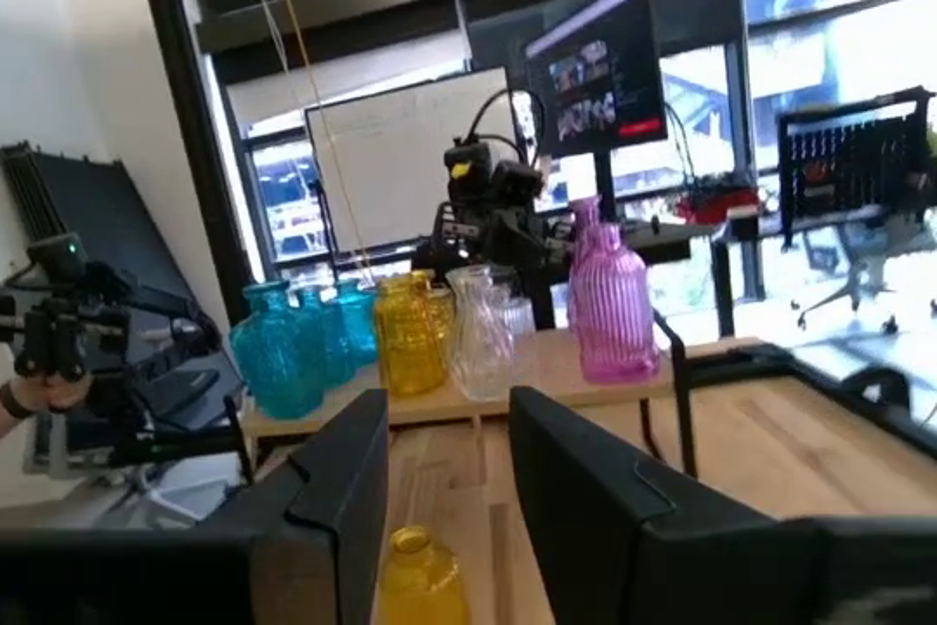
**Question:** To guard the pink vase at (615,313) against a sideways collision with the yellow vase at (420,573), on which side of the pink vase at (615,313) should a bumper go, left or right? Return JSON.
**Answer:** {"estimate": "left"}

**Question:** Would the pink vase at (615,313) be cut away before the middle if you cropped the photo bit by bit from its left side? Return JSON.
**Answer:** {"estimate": "no"}

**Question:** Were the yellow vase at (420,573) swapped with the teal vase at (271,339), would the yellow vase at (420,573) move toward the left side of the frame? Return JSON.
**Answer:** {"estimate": "yes"}

